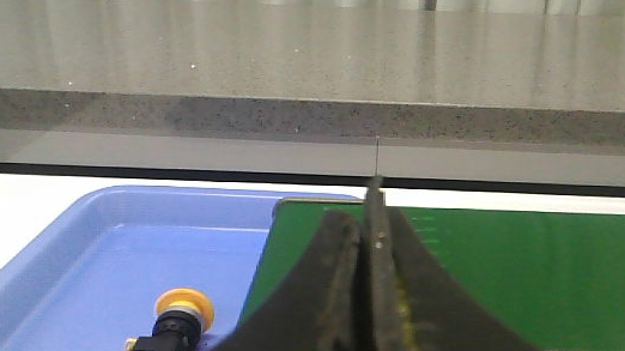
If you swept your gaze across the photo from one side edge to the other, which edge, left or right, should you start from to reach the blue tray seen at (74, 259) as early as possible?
left

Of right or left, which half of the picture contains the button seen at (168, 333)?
left

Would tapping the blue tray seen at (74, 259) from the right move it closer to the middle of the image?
no

